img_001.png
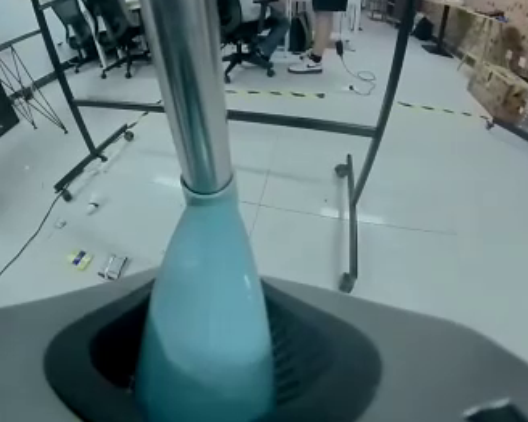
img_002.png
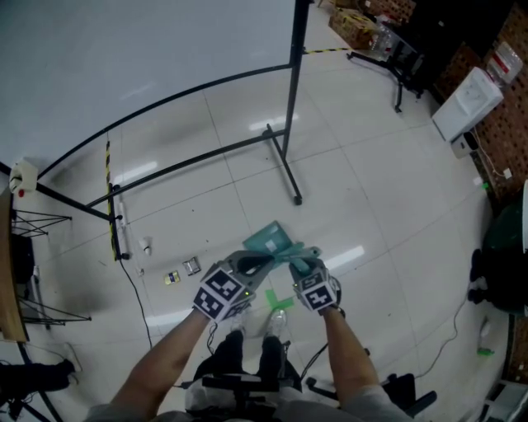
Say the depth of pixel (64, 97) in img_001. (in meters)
Approx. 1.76 m
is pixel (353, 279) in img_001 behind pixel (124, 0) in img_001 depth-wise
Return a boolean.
False
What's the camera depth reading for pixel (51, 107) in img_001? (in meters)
Approx. 1.63 m
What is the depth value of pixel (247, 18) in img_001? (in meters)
Approx. 1.49 m
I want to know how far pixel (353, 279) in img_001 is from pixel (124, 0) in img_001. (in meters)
Approx. 2.77 m
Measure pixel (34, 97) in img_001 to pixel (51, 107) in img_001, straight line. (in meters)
Approx. 0.60 m
